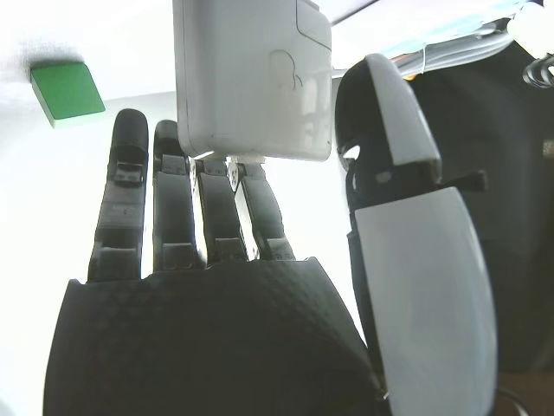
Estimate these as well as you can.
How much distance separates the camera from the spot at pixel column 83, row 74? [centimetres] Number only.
17.6
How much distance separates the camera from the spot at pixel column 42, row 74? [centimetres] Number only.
16.4
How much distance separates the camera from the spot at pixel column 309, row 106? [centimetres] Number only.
12.9
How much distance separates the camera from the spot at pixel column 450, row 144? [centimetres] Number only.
72.1
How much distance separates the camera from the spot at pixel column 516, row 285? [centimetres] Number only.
75.5
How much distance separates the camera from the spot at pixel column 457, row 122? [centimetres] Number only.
69.6
